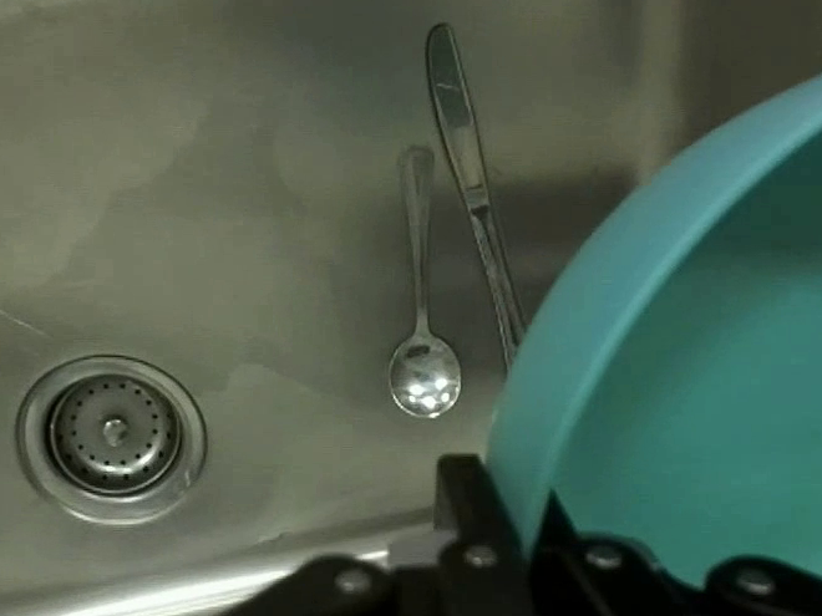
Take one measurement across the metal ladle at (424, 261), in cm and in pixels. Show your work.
Physical span ≈ 15.3 cm
Opposite edges: (424, 147), (424, 417)
Apparent span = 417 - 147 = 270 px
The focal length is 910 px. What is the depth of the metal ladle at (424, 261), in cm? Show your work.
Distance = focal length × physical span / apparent span = 910 × 15.3 / 270 = 51.6 cm
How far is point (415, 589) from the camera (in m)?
0.128
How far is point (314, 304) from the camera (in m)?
0.537
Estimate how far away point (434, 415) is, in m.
0.572
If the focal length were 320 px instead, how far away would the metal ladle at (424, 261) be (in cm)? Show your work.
Distance = focal length × physical span / apparent span = 320 × 15.3 / 270 = 18.1 cm
